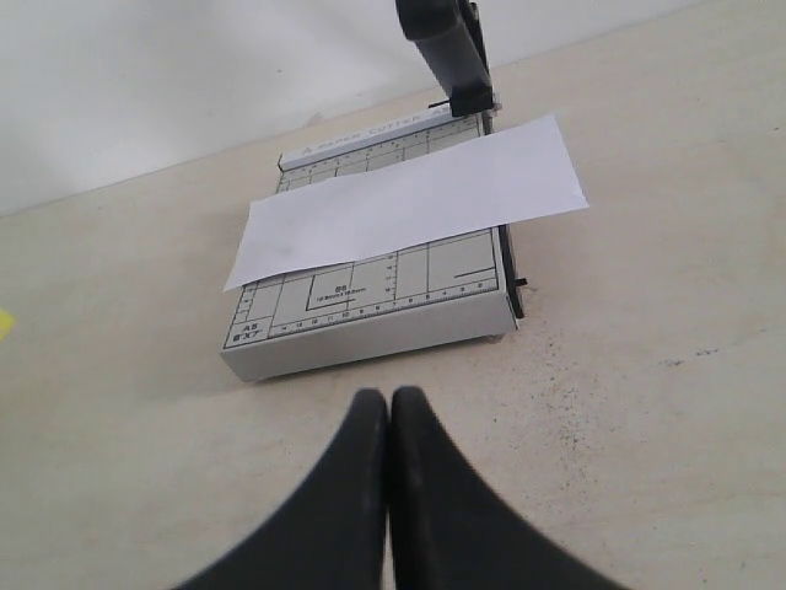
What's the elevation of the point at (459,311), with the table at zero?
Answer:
Roughly 0.030 m
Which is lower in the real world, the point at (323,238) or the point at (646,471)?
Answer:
The point at (646,471)
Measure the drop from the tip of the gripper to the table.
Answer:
Roughly 0.165 m
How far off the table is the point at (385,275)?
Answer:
Roughly 0.039 m
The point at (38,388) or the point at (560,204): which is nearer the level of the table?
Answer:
The point at (38,388)
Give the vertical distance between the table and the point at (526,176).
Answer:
Roughly 0.045 m
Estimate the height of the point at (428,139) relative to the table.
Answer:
Roughly 0.042 m
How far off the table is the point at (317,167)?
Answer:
Roughly 0.041 m
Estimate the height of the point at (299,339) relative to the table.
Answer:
Roughly 0.035 m
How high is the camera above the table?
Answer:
Roughly 0.260 m
